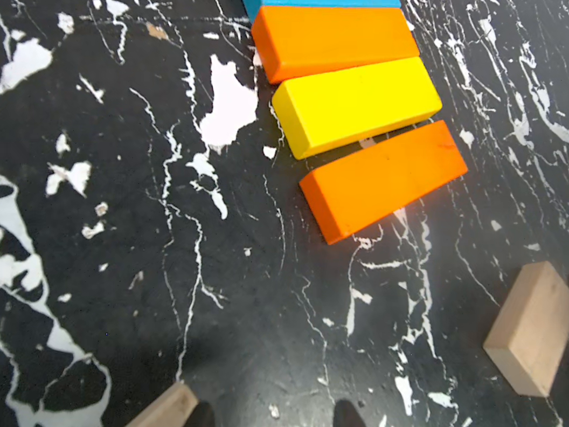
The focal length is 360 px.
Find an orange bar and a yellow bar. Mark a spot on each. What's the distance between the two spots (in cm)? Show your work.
Orange bar: pixel (353, 191), depth ≈ 15.2 cm
Yellow bar: pixel (335, 108), depth ≈ 16.1 cm
Offset in the image plane ≈ 3.6 cm
Depth offset = 16.1 - 15.2 = 0.9 cm
Distance = sqrt(offset in the image plane^2 + depth offset^2) = sqrt(3.6^2 + 0.9^2) = 3.7 cm
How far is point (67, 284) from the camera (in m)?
0.11
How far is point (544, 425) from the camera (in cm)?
17.8
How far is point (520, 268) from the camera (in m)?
0.20
